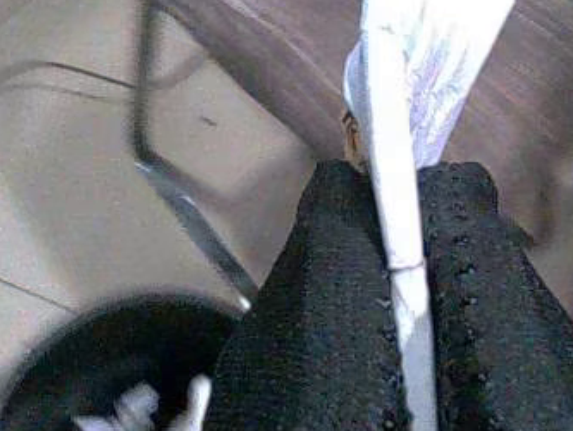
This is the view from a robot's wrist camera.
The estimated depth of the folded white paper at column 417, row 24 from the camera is 95 mm.
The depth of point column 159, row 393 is 715 mm.
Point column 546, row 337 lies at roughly 64 mm from the camera.
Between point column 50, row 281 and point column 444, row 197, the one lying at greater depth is point column 50, row 281.
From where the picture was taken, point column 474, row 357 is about 62 mm away.
